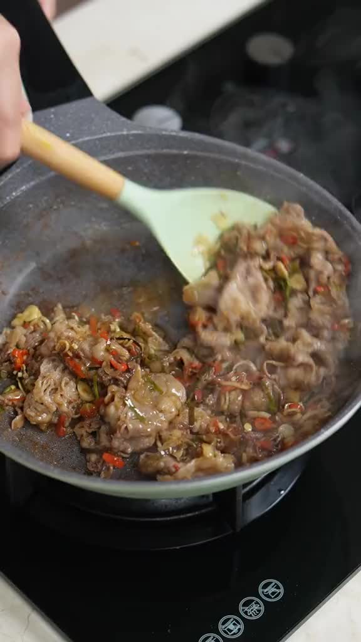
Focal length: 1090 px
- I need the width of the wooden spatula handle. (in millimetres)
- 26 mm
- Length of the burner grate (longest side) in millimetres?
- 217 mm
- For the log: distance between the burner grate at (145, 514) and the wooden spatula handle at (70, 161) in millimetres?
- 300 mm
